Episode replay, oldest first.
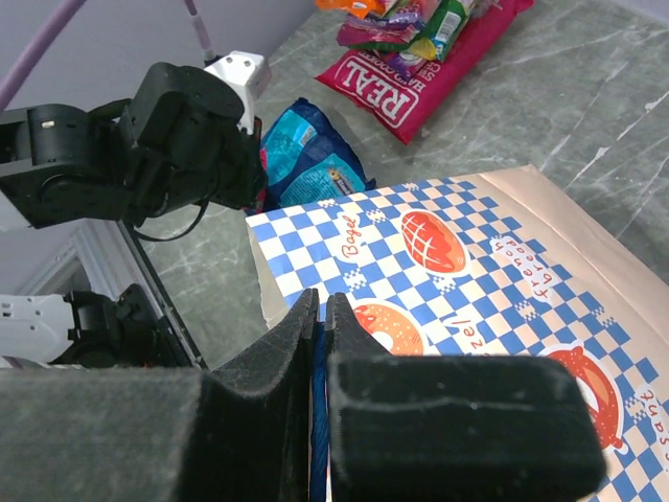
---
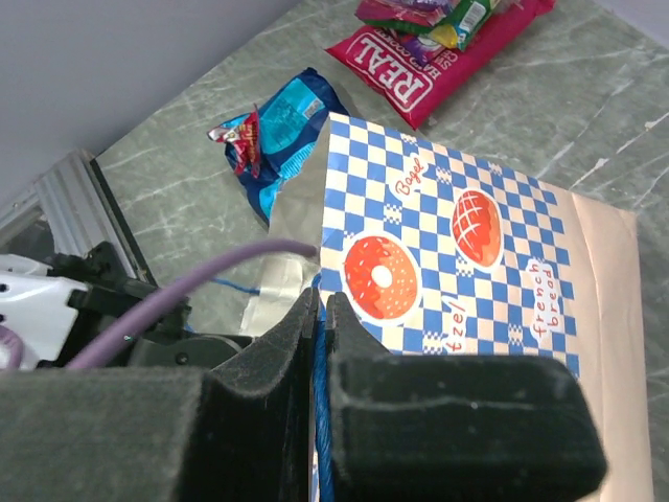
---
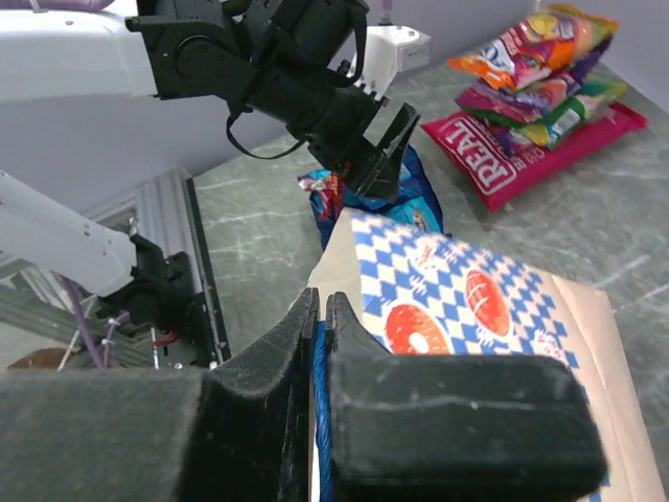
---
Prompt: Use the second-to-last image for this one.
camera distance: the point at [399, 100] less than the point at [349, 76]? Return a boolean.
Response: True

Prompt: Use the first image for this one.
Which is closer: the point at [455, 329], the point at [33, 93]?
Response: The point at [455, 329].

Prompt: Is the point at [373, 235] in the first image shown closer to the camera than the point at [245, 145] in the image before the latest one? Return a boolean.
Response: True

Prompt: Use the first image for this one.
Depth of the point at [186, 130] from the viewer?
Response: 0.308 m.

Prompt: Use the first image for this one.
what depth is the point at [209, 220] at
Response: 0.639 m.

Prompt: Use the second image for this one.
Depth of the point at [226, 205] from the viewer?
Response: 0.580 m.

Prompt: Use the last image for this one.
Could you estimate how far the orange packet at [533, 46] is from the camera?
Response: 0.502 m.

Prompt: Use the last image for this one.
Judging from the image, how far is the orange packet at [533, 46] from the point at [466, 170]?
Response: 0.171 m.

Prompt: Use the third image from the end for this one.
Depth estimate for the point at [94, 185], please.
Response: 0.289 m.

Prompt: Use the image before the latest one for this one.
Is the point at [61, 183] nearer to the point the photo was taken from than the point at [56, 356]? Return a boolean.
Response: False

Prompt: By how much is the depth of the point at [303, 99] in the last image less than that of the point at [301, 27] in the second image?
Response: 0.293 m.

